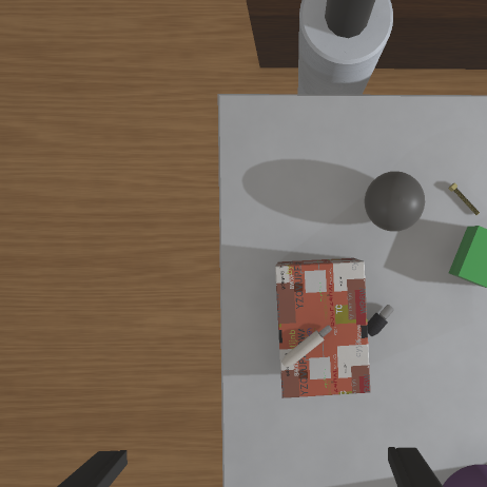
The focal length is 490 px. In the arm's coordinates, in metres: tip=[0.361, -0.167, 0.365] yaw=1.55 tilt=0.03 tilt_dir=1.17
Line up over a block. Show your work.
Block: at (480, 256)
Spot straight below the gripper: (282, 314)
Offset right in the picture ~ 0.187 m
Offset up in the picture ~ 0.047 m
Picture right, in the arm's axes = (cos(yaw), sin(yaw)) = (cos(1.55), sin(1.55)) = (0.021, 1.000)
Picture up, in the arm's axes = (-sin(yaw), cos(yaw)) = (-1.000, 0.021)
Move = offset right * picture right + offset up * picture up = 0.187 * (0.021, 1.000) + 0.047 * (-1.000, 0.021) = (-0.043, 0.188) m
Target = tip + move = (0.361, -0.167) + (-0.043, 0.188) = (0.318, 0.021) m
Length of the move = sqrt((-0.043)**2 + 0.188**2) = 0.193 m
Lined up to begin with (within 0.02 m)? 0.193 >= 0.02, so no
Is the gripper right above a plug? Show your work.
Plug: at (305, 347)
Spot straight below the gripper: (282, 314)
Offset right in the picture ~ 0.020 m
Offset up in the picture ~ -0.026 m
Picture right, in the arm's axes = (cos(yaw), sin(yaw)) = (cos(1.55), sin(1.55)) = (0.021, 1.000)
Picture up, in the arm's axes = (-sin(yaw), cos(yaw)) = (-1.000, 0.021)
Move = offset right * picture right + offset up * picture up = 0.020 * (0.021, 1.000) + (-0.026) * (-1.000, 0.021) = (0.026, 0.019) m
Target = tip + move = (0.361, -0.167) + (0.026, 0.019) = (0.387, -0.148) m
Length of the move = sqrt(0.026**2 + 0.019**2) = 0.032 m
Lined up (within 0.02 m)? 0.032 >= 0.02, so no
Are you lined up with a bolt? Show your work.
Bolt: at (463, 198)
Spot straight below the gripper: (282, 314)
Offset right in the picture ~ 0.179 m
Offset up in the picture ~ 0.104 m
Picture right, in the arm's axes = (cos(yaw), sin(yaw)) = (cos(1.55), sin(1.55)) = (0.021, 1.000)
Picture up, in the arm's axes = (-sin(yaw), cos(yaw)) = (-1.000, 0.021)
Move = offset right * picture right + offset up * picture up = 0.179 * (0.021, 1.000) + 0.104 * (-1.000, 0.021) = (-0.100, 0.181) m
Target = tip + move = (0.361, -0.167) + (-0.100, 0.181) = (0.261, 0.014) m
Length of the move = sqrt((-0.100)**2 + 0.181**2) = 0.207 m
Lined up (within 0.02 m)? 0.207 >= 0.02, so no
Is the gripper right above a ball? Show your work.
Ball: at (394, 201)
Spot straight below the gripper: (282, 314)
Offset right in the picture ~ 0.100 m
Offset up in the picture ~ 0.097 m
Picture right, in the arm's axes = (cos(yaw), sin(yaw)) = (cos(1.55), sin(1.55)) = (0.021, 1.000)
Picture up, in the arm's axes = (-sin(yaw), cos(yaw)) = (-1.000, 0.021)
Move = offset right * picture right + offset up * picture up = 0.100 * (0.021, 1.000) + 0.097 * (-1.000, 0.021) = (-0.095, 0.102) m
Target = tip + move = (0.361, -0.167) + (-0.095, 0.102) = (0.266, -0.065) m
Length of the move = sqrt((-0.095)**2 + 0.102**2) = 0.139 m
Lined up (within 0.02 m)? 0.139 >= 0.02, so no
